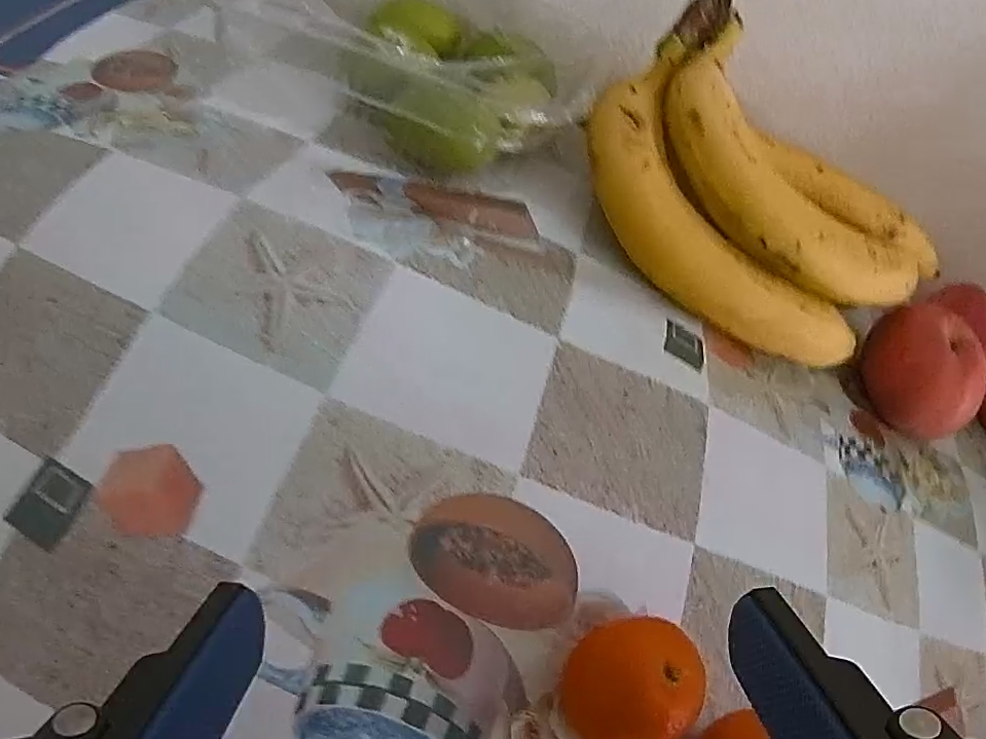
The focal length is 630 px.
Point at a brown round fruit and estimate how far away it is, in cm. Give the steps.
Location: (482, 552)
Opposite edges: (419, 521), (575, 599)
Span in pixels = √((575 - 419)² + (599 - 521)²) = 174 px
Actual span ≈ 5.3 cm
Depth = focal length · actual span / span in pixels = 630 · 5.3 / 174 = 19.2 cm
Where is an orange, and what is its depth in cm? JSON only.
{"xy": [631, 682], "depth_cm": 14.7}
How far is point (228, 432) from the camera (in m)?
0.18
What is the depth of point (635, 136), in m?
0.26
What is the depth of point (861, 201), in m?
0.28
